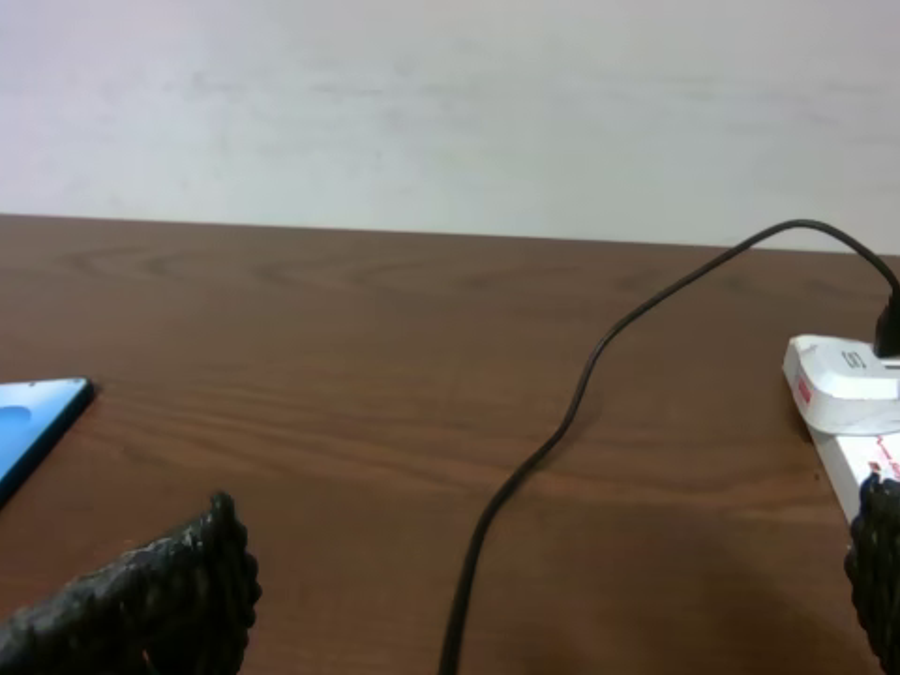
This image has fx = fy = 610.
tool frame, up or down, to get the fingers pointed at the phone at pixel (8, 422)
Down

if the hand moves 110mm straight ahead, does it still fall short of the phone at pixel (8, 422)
Yes

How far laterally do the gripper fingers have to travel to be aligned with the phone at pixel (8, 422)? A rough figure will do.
Left by 32cm

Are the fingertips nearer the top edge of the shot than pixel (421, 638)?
Yes

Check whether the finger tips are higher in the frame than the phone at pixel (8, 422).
No

